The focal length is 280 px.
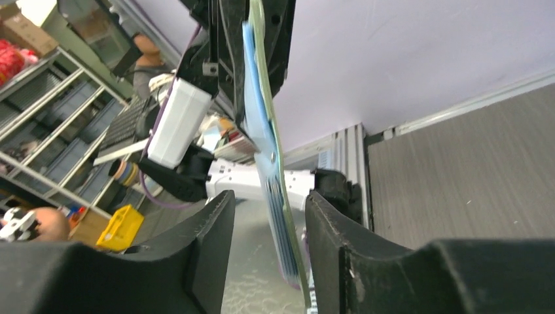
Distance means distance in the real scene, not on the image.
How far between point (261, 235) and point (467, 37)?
64.4 cm

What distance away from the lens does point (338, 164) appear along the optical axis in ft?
2.415

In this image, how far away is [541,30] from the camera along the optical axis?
0.550 meters

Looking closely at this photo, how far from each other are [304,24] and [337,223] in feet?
2.001

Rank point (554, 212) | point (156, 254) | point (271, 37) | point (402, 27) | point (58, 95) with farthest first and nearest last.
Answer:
point (58, 95), point (402, 27), point (554, 212), point (271, 37), point (156, 254)

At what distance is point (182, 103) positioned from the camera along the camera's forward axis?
38.7 cm

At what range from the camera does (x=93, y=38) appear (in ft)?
2.192

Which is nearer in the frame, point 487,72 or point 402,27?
point 402,27

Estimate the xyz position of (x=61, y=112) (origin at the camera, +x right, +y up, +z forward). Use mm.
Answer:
(-2663, 597, 3505)

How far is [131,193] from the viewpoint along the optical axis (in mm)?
3734

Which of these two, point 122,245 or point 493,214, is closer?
point 493,214

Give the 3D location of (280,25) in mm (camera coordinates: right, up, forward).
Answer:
(5, 102, 212)

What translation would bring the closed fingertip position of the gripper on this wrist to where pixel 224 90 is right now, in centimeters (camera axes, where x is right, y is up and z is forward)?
(-4.0, 7.9, 9.7)

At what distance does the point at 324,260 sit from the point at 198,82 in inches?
12.62

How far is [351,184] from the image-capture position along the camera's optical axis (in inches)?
24.22

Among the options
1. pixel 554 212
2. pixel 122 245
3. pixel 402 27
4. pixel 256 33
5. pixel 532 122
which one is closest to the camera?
pixel 256 33

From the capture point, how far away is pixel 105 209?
137.57 inches

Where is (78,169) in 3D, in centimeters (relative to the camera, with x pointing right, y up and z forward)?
(-234.7, -11.1, 337.4)

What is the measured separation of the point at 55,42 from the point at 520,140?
14.847 feet

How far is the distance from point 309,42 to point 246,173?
1.129 feet

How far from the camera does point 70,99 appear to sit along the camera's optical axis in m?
3.617

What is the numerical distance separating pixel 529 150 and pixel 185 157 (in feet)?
1.952

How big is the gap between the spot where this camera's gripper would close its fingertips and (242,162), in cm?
82.8

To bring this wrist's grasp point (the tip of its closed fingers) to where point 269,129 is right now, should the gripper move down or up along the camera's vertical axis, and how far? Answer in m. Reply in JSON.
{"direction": "up", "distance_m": 0.034}

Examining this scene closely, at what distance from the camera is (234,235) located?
2.627ft

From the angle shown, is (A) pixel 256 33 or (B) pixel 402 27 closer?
(A) pixel 256 33

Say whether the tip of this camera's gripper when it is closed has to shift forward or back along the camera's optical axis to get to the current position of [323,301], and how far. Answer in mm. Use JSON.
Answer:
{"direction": "back", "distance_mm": 58}
